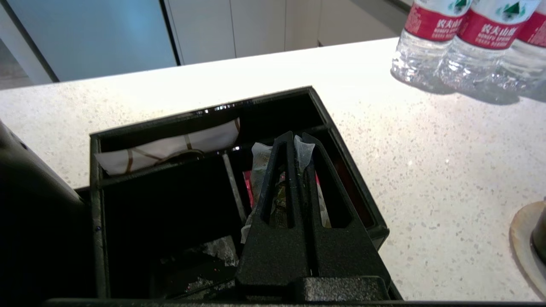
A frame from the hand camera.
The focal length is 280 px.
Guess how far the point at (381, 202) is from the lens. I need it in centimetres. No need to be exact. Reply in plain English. The distance between the lens and the point at (381, 202) is 26 cm.
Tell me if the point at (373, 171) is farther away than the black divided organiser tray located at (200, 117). yes
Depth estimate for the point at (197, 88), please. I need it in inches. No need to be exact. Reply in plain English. The point at (197, 88) is at a depth of 15 in.
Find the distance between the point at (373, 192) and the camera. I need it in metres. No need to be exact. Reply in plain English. The point at (373, 192) appears at a camera distance of 0.26 m.
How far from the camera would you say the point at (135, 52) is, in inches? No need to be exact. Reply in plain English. Relative to the camera, the point at (135, 52) sits at a depth of 51 in.
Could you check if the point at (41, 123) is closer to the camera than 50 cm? yes
